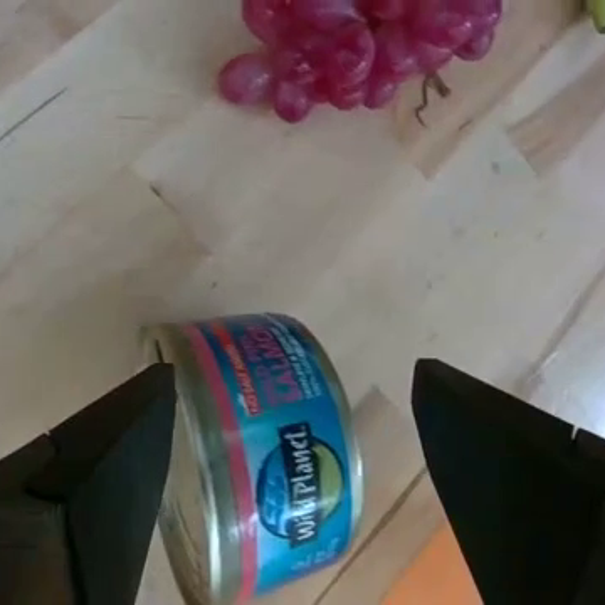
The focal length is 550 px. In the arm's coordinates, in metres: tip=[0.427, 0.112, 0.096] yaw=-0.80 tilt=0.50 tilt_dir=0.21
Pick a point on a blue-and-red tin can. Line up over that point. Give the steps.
Blue-and-red tin can: pixel (266, 452)
Going straight down, the gripper lands at: (262, 376)
Error right in the picture: about -0.001 m
Error up in the picture: about -0.017 m
Picture right, in the arm's axes = (cos(yaw), sin(yaw)) = (cos(-0.80), sin(-0.80)) = (0.697, -0.717)
Picture up, in the arm's axes = (-sin(yaw), cos(yaw)) = (0.717, 0.697)
Move = error right * picture right + error up * picture up = -0.001 * (0.697, -0.717) + (-0.017) * (0.717, 0.697) = (-0.013, -0.011) m
Goal = tip + move = (0.427, 0.112) + (-0.013, -0.011) = (0.414, 0.101) m
Distance to move = sqrt((-0.013)^2 + (-0.011)^2) = 0.017 m
Lined up before moving (within 0.02 m)? 0.017 < 0.02, so yes
